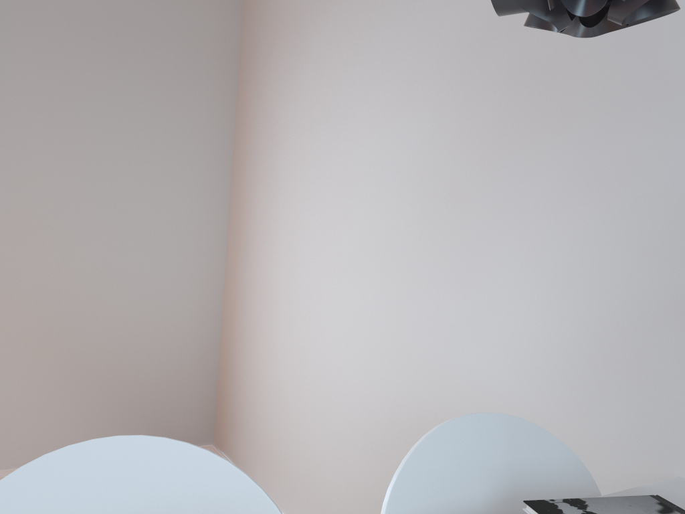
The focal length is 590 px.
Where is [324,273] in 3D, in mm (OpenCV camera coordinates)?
(-2, 81, 2094)

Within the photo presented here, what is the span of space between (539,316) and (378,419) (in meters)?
0.68

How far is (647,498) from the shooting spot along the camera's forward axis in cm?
79

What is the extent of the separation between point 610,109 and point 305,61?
1376 mm

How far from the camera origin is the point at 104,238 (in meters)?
2.64

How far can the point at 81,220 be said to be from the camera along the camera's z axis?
8.49ft

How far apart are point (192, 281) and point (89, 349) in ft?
1.79

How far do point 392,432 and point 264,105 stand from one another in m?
1.54

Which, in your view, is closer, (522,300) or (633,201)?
(633,201)

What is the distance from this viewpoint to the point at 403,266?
1705 mm

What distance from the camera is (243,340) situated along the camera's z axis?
269cm

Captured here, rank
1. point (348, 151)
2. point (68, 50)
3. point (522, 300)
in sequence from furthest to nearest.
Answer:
point (68, 50), point (348, 151), point (522, 300)

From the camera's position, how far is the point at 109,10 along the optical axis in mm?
2598

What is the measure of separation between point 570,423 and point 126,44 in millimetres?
2363

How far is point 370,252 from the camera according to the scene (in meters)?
1.85

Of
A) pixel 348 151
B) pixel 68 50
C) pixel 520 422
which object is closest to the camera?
pixel 520 422

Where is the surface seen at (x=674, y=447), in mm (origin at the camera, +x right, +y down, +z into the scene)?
(607, 341, 1027)

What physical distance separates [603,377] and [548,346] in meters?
0.14

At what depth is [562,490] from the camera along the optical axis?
95 centimetres

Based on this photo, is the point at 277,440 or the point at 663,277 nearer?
the point at 663,277

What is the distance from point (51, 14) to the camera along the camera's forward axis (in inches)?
97.8

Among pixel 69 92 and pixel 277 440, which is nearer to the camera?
pixel 277 440

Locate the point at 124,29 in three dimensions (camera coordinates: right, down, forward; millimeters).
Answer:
(-891, -982, 2632)
